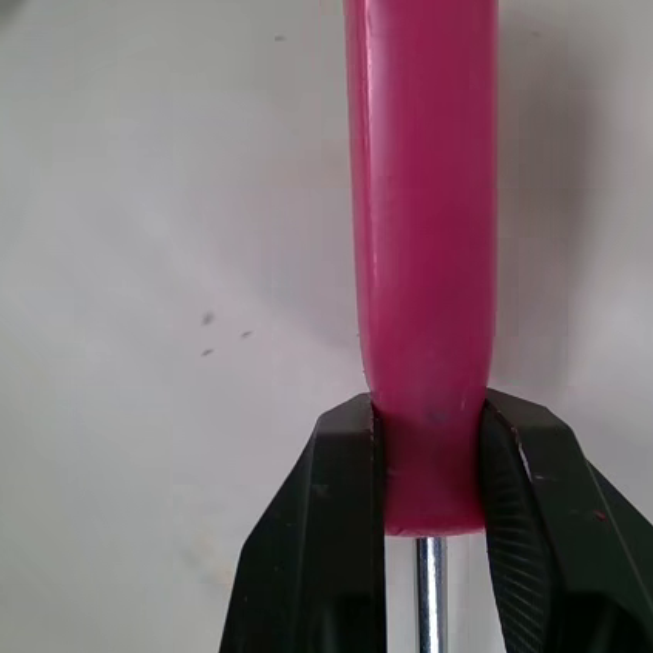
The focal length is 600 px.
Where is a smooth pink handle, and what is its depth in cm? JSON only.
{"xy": [420, 45], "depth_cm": 7.4}
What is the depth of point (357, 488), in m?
0.070
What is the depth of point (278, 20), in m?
0.100
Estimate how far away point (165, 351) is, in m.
0.117
